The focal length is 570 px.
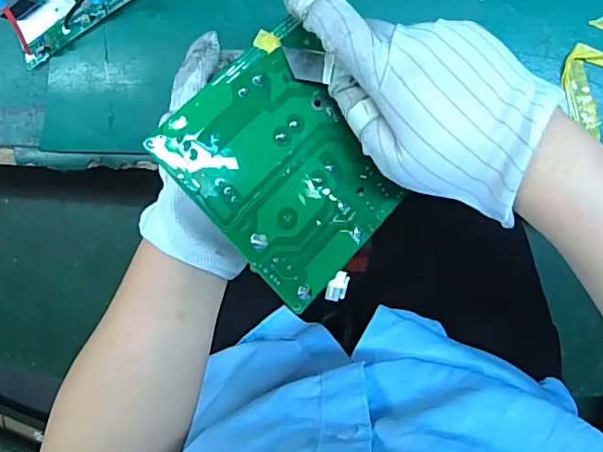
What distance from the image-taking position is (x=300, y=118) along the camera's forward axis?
293mm

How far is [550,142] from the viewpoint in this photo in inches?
9.51

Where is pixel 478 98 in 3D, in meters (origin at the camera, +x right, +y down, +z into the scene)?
(0.081, -0.057, 0.245)

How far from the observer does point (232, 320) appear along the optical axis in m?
0.547

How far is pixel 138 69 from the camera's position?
0.383 metres

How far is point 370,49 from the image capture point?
0.804 feet

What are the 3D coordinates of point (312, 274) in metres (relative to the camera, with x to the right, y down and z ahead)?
(0.006, 0.026, 0.302)

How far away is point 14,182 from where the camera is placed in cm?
121.4

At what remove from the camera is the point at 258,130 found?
0.284 metres

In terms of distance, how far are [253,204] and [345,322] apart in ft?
0.703

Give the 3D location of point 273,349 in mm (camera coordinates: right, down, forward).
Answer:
(-22, 102, 461)

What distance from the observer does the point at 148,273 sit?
0.322 meters

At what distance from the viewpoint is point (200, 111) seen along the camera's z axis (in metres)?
0.270
